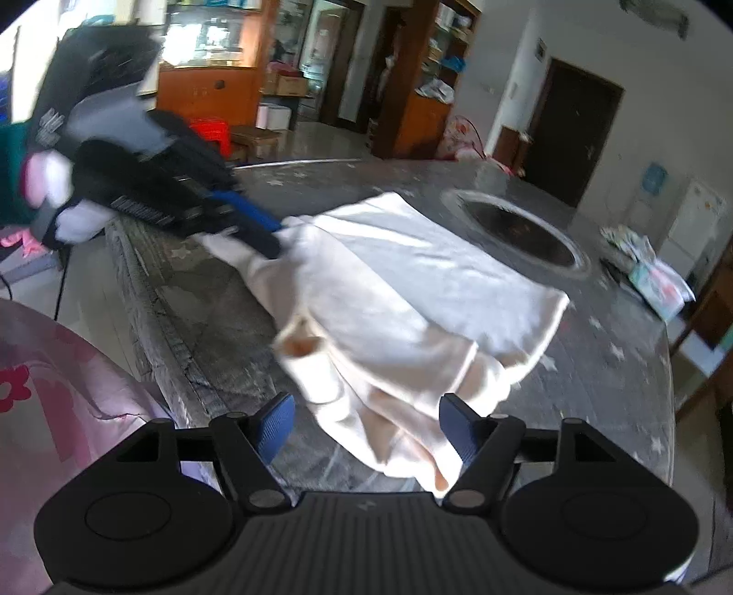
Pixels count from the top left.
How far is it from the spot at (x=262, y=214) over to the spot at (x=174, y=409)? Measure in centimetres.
14.1 centimetres

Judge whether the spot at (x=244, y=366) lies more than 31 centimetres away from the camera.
no

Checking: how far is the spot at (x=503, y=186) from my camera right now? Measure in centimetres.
83.7 centimetres

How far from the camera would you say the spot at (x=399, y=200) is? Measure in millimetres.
452 millimetres

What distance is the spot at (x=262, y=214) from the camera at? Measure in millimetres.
220 millimetres

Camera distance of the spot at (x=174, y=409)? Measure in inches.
7.1 inches

